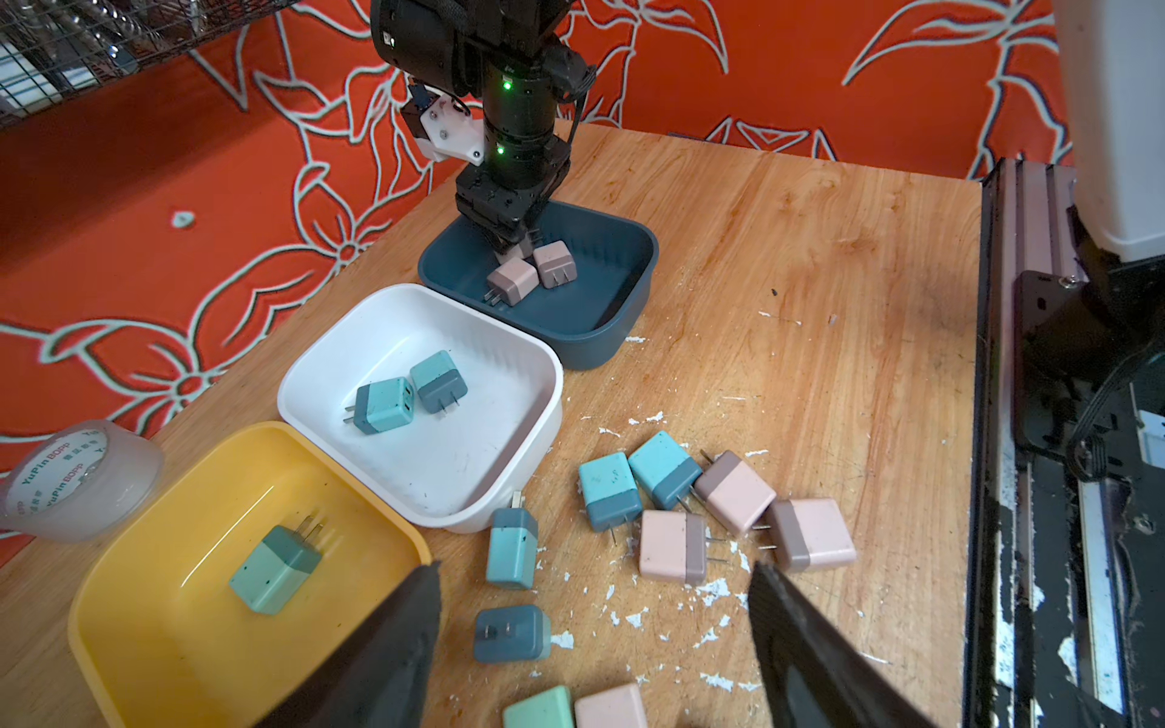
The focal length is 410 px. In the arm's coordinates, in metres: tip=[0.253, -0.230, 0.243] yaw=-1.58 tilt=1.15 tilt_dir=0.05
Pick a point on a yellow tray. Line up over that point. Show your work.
Yellow tray: at (179, 658)
Going straight down, the gripper lands at: (636, 662)
Offset right in the image ~ -0.331 m
Offset up in the image ~ 0.007 m
Image right, in the arm's axes = (cos(yaw), sin(yaw)) = (cos(-1.58), sin(-1.58)) = (-0.009, -1.000)
Image up, in the arm's axes = (-sin(yaw), cos(yaw)) = (1.000, -0.009)
Move = offset right * image right + offset up * image up = -0.331 * (-0.009, -1.000) + 0.007 * (1.000, -0.009) = (0.010, 0.331) m
Target = tip + move = (0.253, -0.230) + (0.010, 0.331) = (0.263, 0.101) m
Distance to move = sqrt(0.010**2 + 0.331**2) = 0.331 m
Already lined up (within 0.02 m)? 0.331 >= 0.02, so no
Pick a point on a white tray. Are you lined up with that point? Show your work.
White tray: at (446, 468)
Going straight down, the gripper lands at: (636, 662)
Offset right in the image ~ -0.159 m
Offset up in the image ~ 0.136 m
Image right, in the arm's axes = (cos(yaw), sin(yaw)) = (cos(-1.58), sin(-1.58)) = (-0.009, -1.000)
Image up, in the arm's axes = (-sin(yaw), cos(yaw)) = (1.000, -0.009)
Move = offset right * image right + offset up * image up = -0.159 * (-0.009, -1.000) + 0.136 * (1.000, -0.009) = (0.137, 0.158) m
Target = tip + move = (0.253, -0.230) + (0.137, 0.158) = (0.390, -0.072) m
Distance to move = sqrt(0.137**2 + 0.158**2) = 0.209 m
Lined up (within 0.02 m)? 0.209 >= 0.02, so no
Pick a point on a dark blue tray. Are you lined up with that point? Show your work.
Dark blue tray: at (580, 316)
Going straight down, the gripper lands at: (636, 662)
Offset right in the image ~ -0.038 m
Offset up in the image ~ 0.292 m
Image right, in the arm's axes = (cos(yaw), sin(yaw)) = (cos(-1.58), sin(-1.58)) = (-0.009, -1.000)
Image up, in the arm's axes = (-sin(yaw), cos(yaw)) = (1.000, -0.009)
Move = offset right * image right + offset up * image up = -0.038 * (-0.009, -1.000) + 0.292 * (1.000, -0.009) = (0.292, 0.035) m
Target = tip + move = (0.253, -0.230) + (0.292, 0.035) = (0.545, -0.195) m
Distance to move = sqrt(0.292**2 + 0.035**2) = 0.294 m
Lined up (within 0.02 m)? 0.294 >= 0.02, so no
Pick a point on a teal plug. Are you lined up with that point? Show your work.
Teal plug: at (281, 562)
Going straight down, the gripper lands at: (636, 662)
Offset right in the image ~ -0.263 m
Offset up in the image ~ 0.060 m
Image right, in the arm's axes = (cos(yaw), sin(yaw)) = (cos(-1.58), sin(-1.58)) = (-0.009, -1.000)
Image up, in the arm's axes = (-sin(yaw), cos(yaw)) = (1.000, -0.009)
Move = offset right * image right + offset up * image up = -0.263 * (-0.009, -1.000) + 0.060 * (1.000, -0.009) = (0.062, 0.262) m
Target = tip + move = (0.253, -0.230) + (0.062, 0.262) = (0.315, 0.032) m
Distance to move = sqrt(0.062**2 + 0.262**2) = 0.269 m
Lined up (within 0.02 m)? 0.269 >= 0.02, so no
